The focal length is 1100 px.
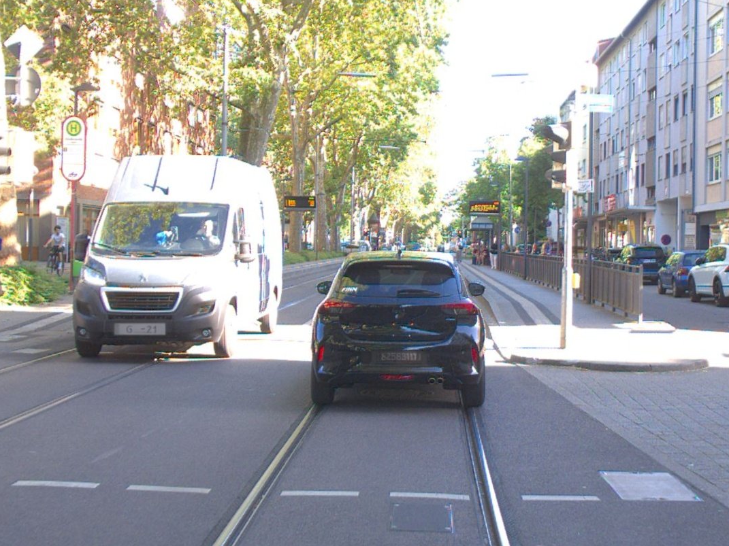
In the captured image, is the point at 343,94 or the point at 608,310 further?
the point at 343,94

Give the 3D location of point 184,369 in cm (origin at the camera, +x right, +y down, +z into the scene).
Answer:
(-214, 110, 1330)

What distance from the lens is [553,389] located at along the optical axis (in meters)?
11.8

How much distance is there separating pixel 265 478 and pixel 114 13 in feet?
159

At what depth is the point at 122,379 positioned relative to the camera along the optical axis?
40.5 ft

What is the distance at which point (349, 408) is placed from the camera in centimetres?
1036

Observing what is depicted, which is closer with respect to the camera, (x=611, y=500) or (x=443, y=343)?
(x=611, y=500)

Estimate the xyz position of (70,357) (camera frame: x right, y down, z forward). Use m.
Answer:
(-3.84, 1.06, 14.65)

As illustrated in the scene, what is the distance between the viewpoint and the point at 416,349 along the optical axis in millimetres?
9893

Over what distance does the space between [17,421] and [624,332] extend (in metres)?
11.2

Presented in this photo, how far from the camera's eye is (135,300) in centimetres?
1438

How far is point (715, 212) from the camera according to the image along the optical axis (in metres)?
48.9

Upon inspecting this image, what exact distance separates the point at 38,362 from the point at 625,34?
64.7m

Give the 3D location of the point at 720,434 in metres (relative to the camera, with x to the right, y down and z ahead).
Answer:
(2.95, 1.28, 9.00)

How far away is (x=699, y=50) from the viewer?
51414 mm

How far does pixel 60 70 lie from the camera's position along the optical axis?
1942 inches

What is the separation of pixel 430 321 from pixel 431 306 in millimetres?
140

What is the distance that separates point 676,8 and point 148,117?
37.3m

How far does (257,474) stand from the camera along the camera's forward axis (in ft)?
24.5

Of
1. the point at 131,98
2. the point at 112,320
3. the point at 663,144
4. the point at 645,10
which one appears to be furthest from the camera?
the point at 131,98

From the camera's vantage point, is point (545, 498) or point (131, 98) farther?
point (131, 98)

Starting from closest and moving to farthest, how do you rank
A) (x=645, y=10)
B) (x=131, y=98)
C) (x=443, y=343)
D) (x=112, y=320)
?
(x=443, y=343), (x=112, y=320), (x=645, y=10), (x=131, y=98)

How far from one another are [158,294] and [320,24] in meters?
44.7
